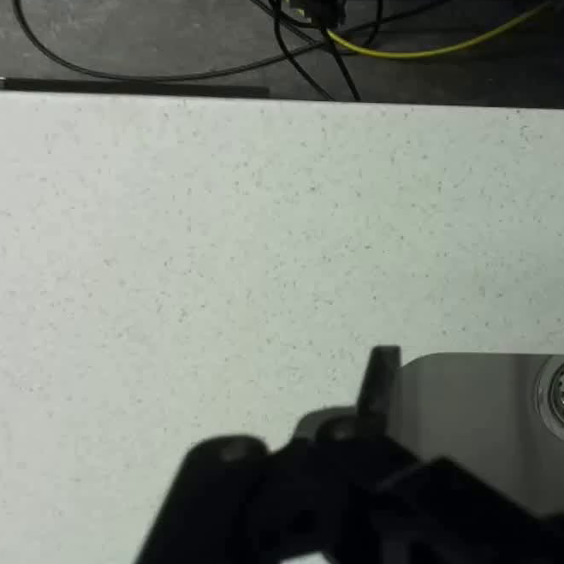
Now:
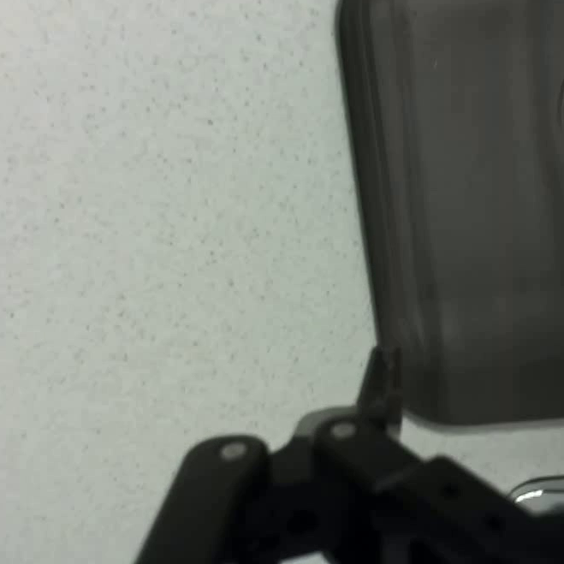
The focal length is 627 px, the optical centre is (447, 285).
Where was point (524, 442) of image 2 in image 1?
out of view
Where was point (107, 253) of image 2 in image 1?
hidden
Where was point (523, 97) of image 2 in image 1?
[507, 377]
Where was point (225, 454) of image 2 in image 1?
on the gripper
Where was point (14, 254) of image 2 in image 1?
[118, 527]
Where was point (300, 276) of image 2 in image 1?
hidden
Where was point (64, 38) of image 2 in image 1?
[190, 398]
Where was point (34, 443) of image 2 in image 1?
out of view
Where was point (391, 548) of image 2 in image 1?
on the gripper
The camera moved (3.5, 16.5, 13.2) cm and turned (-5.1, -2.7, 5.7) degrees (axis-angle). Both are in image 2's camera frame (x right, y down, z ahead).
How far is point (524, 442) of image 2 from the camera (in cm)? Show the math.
Same point in image 1: out of view, so can't triangulate
Depth by eye ≈ 37.7 cm
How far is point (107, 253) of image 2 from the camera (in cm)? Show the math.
Same point in image 1: hidden, so can't triangulate
Depth by eye ≈ 32.8 cm
